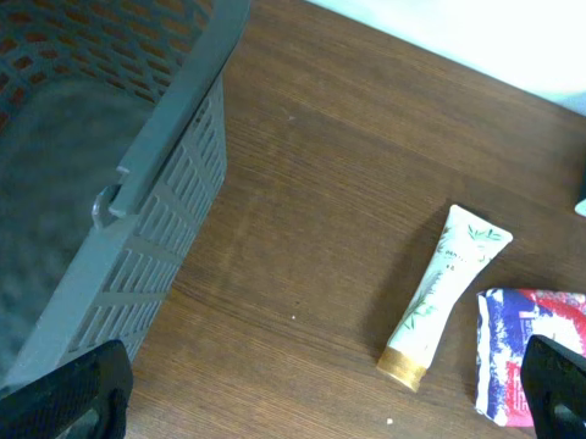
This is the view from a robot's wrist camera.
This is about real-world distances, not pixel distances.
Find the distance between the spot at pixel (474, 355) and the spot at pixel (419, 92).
around 33.7 centimeters
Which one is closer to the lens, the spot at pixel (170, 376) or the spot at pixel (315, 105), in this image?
the spot at pixel (170, 376)
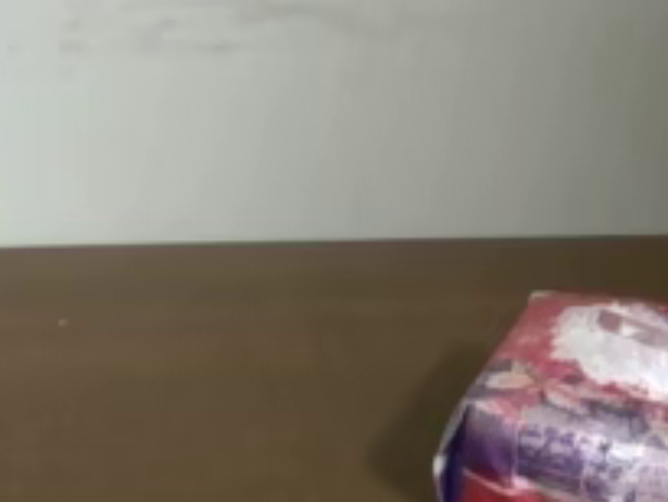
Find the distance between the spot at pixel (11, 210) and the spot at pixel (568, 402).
around 36.0 centimeters
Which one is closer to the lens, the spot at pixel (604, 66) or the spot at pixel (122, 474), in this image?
the spot at pixel (122, 474)
